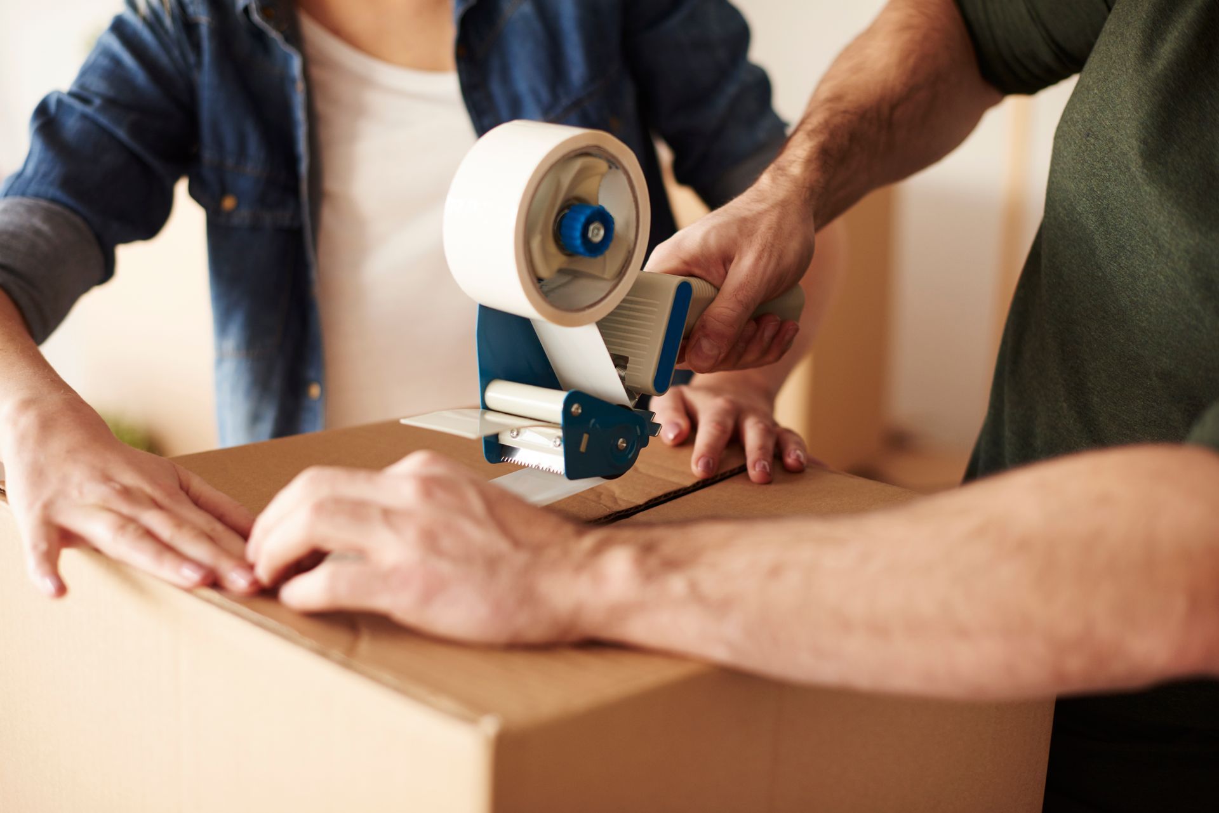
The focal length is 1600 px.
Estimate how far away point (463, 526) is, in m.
0.688
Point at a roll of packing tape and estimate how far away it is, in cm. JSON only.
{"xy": [532, 214], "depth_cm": 76.1}
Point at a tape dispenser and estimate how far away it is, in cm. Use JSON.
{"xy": [564, 300], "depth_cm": 79.6}
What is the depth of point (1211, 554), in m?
0.609
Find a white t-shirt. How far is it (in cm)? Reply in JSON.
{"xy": [388, 237], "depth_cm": 127.4}
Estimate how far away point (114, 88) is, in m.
1.145
